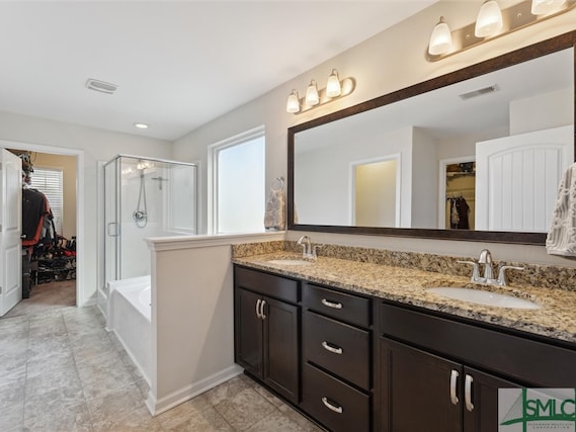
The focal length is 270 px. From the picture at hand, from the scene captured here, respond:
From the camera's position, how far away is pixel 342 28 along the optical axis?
1.77 meters

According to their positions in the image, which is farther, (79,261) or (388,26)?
(79,261)

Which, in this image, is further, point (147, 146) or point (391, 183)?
point (147, 146)

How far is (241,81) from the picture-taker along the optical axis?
2.39 m

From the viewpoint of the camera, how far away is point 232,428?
1538mm

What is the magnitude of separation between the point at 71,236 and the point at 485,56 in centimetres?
662

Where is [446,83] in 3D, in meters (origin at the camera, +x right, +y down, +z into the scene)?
(0.87, -0.73, 1.55)

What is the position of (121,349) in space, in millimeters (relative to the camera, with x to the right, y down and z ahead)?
(-1473, 1183, 2378)

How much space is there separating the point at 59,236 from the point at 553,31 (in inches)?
266

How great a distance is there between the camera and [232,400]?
1775 millimetres

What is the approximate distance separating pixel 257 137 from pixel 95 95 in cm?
160

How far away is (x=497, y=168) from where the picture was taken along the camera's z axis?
139 cm

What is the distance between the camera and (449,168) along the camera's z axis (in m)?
1.54

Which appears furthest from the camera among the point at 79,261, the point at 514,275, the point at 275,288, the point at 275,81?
the point at 79,261

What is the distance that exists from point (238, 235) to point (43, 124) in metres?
3.05

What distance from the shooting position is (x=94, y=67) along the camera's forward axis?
2094mm

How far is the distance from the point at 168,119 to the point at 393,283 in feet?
10.4

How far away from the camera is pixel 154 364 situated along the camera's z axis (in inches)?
65.5

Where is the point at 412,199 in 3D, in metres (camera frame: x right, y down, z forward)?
(0.76, -0.10, 1.71)

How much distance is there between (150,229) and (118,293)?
1121 mm

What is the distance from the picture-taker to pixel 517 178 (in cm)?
134

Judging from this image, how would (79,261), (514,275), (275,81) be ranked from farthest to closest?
(79,261) > (275,81) > (514,275)

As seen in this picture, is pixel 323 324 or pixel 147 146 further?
pixel 147 146
